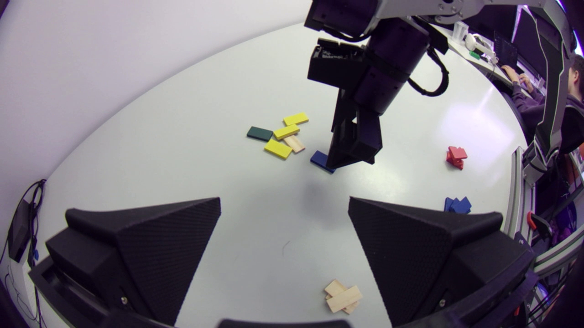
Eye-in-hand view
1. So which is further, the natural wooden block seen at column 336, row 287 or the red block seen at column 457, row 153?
red block
